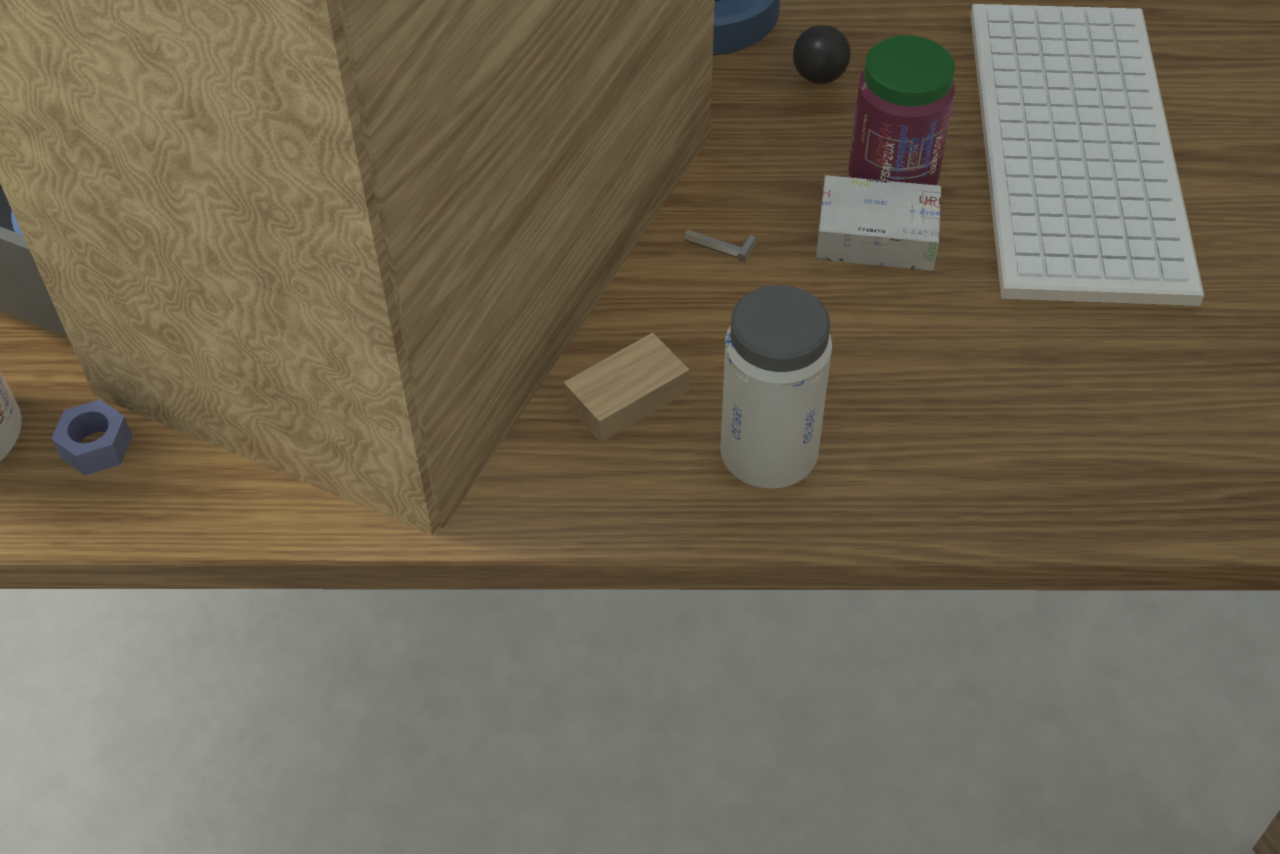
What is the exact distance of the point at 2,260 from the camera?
0.99 meters

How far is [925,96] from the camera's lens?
1.04 meters

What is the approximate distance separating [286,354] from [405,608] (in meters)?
1.19

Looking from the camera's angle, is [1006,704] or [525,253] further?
[1006,704]

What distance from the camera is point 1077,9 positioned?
4.026 ft

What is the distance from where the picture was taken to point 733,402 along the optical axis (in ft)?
3.00

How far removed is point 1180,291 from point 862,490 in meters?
0.27

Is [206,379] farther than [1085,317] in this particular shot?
No

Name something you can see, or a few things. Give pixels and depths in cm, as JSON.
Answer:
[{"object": "block", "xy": [626, 387], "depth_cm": 98.8}, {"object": "ball", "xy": [821, 54], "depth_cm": 116.5}]

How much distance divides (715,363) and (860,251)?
0.437 feet

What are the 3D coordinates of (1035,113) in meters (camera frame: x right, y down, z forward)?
(0.285, -0.226, 1.149)

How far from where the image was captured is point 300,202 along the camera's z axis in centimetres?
75.7

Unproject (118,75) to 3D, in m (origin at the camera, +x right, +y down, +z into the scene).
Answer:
(-0.245, -0.165, 0.749)

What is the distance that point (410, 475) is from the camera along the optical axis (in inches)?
35.64

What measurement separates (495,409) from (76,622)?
125.6 cm

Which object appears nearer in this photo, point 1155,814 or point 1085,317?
point 1085,317

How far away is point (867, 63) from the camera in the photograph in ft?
3.45

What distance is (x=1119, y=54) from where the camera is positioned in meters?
1.19
